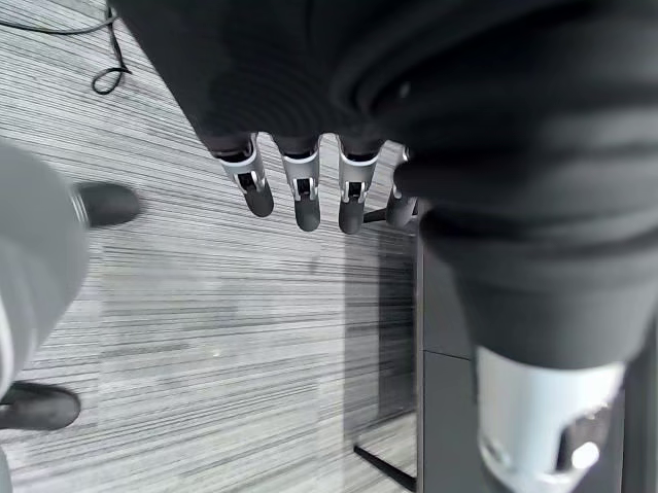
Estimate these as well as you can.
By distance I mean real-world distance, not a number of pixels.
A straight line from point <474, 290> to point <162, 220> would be 630 mm long.
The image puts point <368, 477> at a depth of 912 mm.
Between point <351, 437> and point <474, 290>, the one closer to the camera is point <474, 290>.
